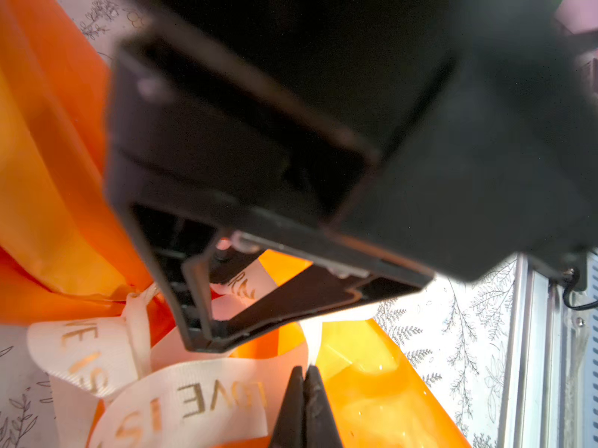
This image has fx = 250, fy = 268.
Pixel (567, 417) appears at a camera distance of 219 mm.
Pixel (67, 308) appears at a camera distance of 107 mm.
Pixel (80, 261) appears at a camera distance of 109 mm.
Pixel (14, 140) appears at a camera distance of 91 mm.
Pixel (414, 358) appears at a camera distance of 197 mm.
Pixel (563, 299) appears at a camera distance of 252 mm.
